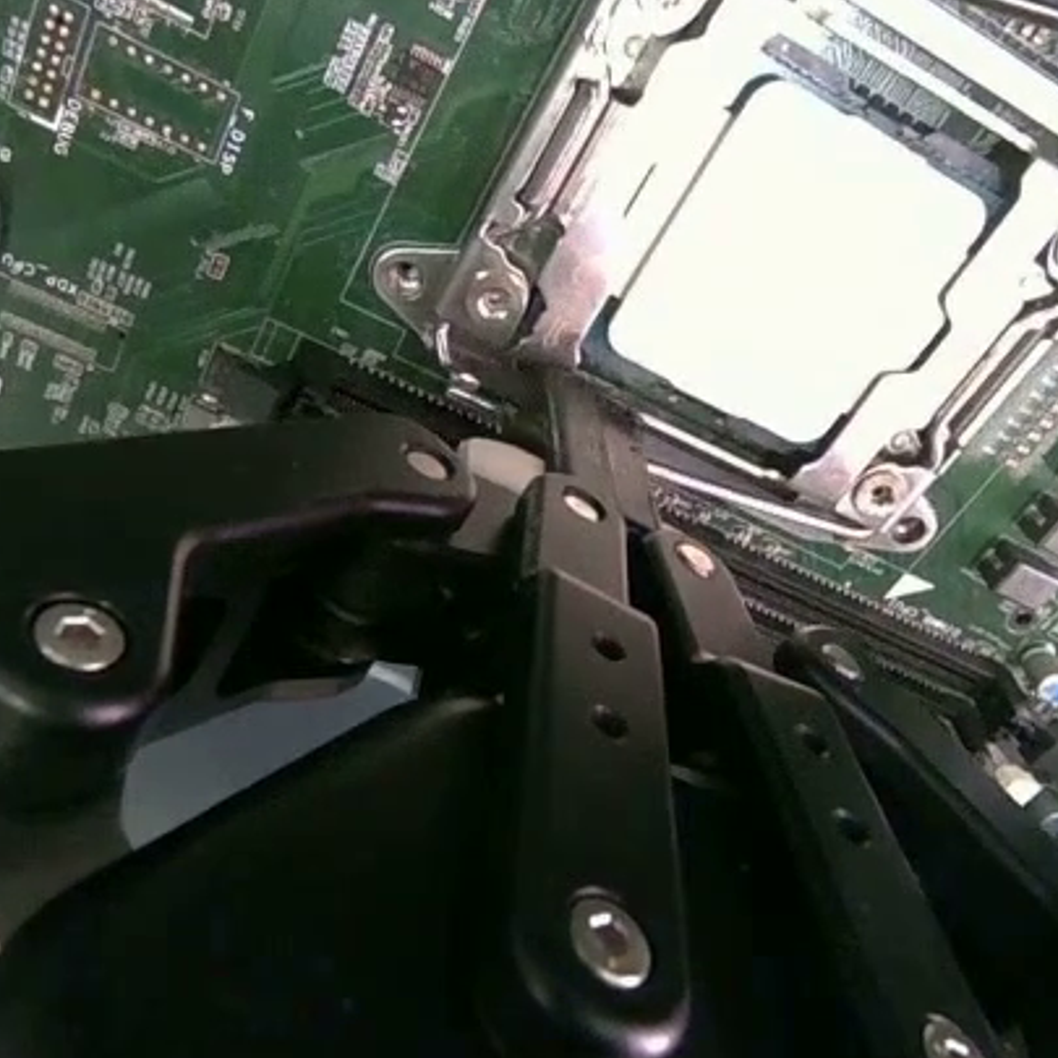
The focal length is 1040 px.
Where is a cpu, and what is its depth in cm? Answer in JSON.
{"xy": [803, 262], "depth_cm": 14.4}
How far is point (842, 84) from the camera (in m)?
0.136
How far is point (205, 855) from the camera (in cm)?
6.5
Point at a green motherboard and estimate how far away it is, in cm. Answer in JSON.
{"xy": [218, 160], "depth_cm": 14.5}
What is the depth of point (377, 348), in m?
0.160
